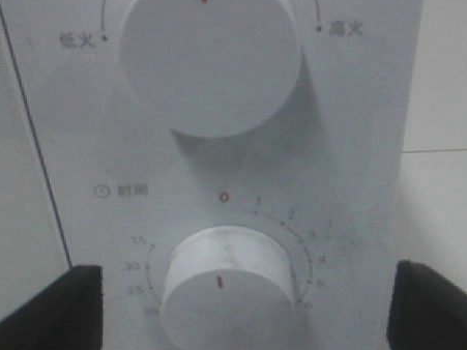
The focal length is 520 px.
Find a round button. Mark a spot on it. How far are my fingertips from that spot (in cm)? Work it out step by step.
Where the fingertips would meet: at (247, 300), depth ≈ 12.0 cm
Round button: at (210, 51), depth ≈ 10.7 cm
Ahead = object depth − fingertip depth = 10.7 − 12.0 = -1.3 cm
Right of the fingertips ≈ -0.8 cm
Down from the fingertips ≈ -5.5 cm
Straight-line distance = √(ahead² + right² + down²) = √((-1.3)² + (-0.8)² + (-5.5)²) = 5.7 cm
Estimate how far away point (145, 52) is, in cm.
10.6
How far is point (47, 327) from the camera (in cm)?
8.8
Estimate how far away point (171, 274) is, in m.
0.145
